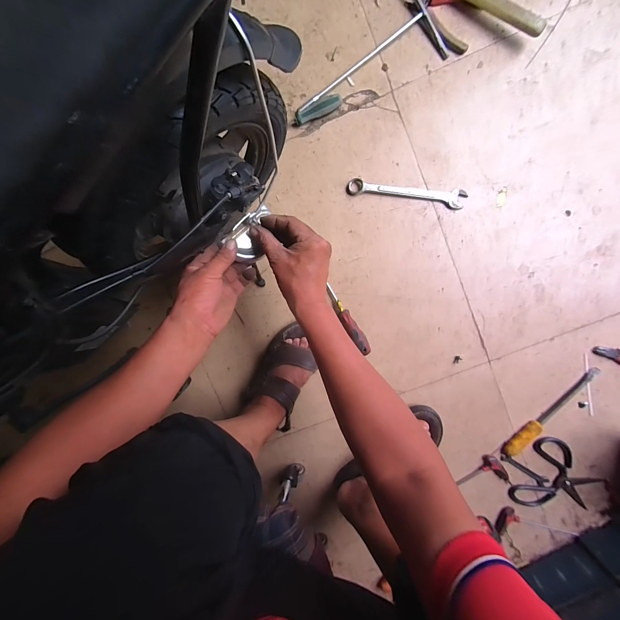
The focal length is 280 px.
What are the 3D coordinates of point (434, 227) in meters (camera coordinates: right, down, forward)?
(0.263, -0.175, 0.592)

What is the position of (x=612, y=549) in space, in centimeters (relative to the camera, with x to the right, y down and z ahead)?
(67.3, 53.1, 62.2)

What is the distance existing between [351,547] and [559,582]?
18.26 inches

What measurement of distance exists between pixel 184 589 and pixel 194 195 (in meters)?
0.31

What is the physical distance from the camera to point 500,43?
0.55 metres

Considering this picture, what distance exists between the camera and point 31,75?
0.13 meters

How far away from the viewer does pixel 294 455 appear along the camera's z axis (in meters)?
0.66

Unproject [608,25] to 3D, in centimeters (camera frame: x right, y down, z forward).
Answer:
(57.3, -54.5, 53.7)

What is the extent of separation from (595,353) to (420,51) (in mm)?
737

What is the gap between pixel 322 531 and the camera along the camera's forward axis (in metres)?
0.69

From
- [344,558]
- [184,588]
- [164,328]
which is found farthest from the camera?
[344,558]

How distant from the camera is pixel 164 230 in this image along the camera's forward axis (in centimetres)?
38.5

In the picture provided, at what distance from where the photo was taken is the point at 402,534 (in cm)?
28.5

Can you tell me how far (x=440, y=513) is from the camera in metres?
0.27

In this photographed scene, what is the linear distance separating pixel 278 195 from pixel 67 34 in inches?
19.18

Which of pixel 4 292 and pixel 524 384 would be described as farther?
pixel 524 384

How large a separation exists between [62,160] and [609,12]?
36.83 inches

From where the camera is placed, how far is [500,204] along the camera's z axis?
580 mm

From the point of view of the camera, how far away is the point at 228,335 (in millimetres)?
643

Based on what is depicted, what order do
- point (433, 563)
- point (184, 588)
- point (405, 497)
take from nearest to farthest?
point (184, 588) → point (433, 563) → point (405, 497)

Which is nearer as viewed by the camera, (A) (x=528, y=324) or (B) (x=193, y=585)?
(B) (x=193, y=585)

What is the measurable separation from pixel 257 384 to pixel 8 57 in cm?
52.3
